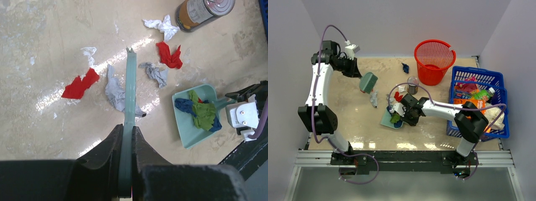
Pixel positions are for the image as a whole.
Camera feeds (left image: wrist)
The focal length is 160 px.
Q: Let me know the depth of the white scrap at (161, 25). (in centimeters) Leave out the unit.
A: 37.0
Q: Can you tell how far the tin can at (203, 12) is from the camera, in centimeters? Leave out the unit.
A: 32.0
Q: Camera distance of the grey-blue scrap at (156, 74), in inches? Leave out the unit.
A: 15.2
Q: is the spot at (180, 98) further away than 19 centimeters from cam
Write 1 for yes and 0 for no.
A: 1
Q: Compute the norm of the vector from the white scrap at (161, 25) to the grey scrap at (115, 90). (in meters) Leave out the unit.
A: 0.182
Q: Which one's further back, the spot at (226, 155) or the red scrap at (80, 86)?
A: spot at (226, 155)
